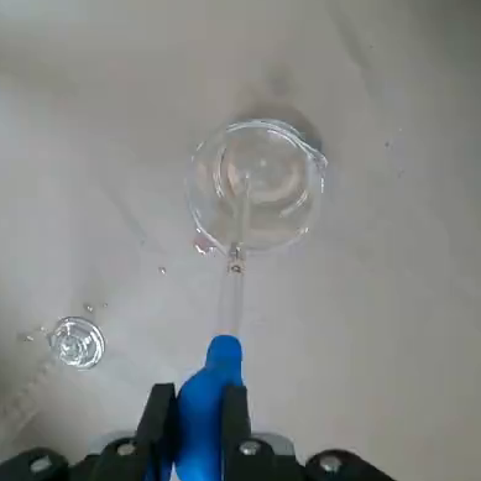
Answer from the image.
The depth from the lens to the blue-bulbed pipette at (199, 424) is 13.8 cm.
